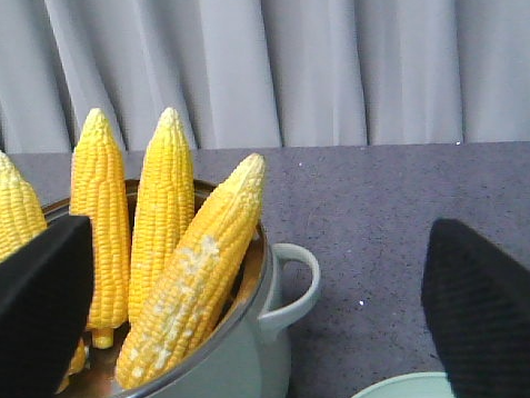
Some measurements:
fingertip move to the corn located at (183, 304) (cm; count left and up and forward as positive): [4.8, -17.3, 20.1]
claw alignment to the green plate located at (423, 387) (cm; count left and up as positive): [-12.0, -24.7]
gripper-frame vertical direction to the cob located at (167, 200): down
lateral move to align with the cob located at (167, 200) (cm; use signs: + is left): 7.0
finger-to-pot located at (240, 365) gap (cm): 24.5
